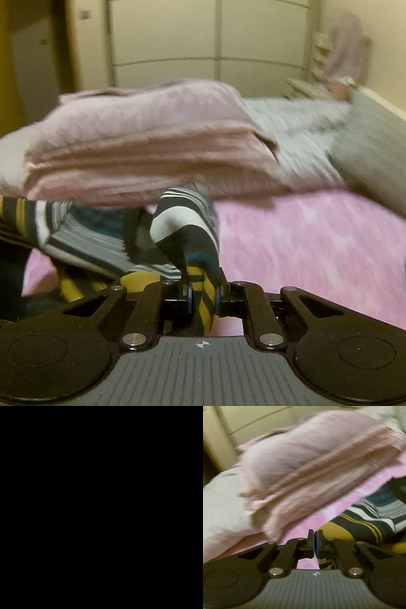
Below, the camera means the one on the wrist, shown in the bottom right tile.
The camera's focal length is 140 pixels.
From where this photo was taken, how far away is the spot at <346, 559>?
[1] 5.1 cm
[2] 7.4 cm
2
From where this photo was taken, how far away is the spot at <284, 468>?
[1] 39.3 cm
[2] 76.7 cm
1
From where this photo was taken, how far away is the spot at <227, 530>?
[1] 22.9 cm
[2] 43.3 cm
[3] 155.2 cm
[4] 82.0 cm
2
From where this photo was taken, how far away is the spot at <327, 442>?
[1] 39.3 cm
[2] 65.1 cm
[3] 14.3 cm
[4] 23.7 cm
1
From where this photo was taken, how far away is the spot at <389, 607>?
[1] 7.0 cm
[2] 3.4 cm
2
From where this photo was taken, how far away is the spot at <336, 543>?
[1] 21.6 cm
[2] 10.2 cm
2
